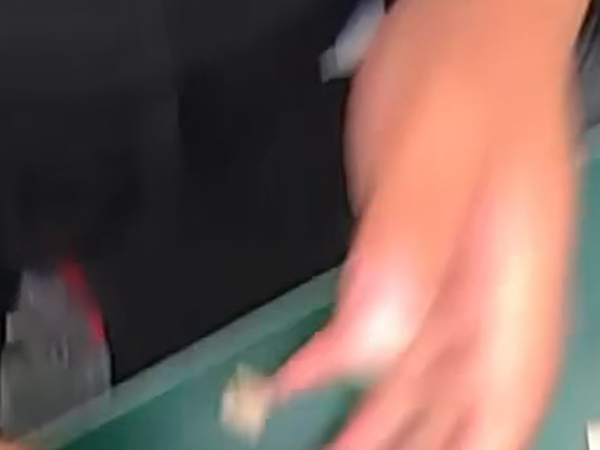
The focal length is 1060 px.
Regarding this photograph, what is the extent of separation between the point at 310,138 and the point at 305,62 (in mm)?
38

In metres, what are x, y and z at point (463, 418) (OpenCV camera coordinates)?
(0.043, 0.051, 0.279)

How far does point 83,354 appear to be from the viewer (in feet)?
3.625

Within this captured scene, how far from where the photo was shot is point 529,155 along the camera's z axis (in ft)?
0.882

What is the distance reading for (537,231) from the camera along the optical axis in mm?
270

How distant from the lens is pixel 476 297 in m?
0.277

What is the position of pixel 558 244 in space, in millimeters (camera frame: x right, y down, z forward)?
(67, 5, 274)

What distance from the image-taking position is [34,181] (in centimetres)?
53.9

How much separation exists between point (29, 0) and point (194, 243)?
0.157 m

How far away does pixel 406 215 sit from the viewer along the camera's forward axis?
24.5cm

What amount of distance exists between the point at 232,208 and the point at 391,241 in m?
0.271

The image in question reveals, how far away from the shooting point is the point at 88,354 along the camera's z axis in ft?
3.628

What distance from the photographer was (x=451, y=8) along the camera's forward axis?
10.54 inches

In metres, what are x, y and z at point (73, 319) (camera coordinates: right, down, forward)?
(-0.240, 0.100, 1.115)

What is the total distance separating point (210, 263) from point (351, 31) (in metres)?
0.135

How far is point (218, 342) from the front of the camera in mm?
381
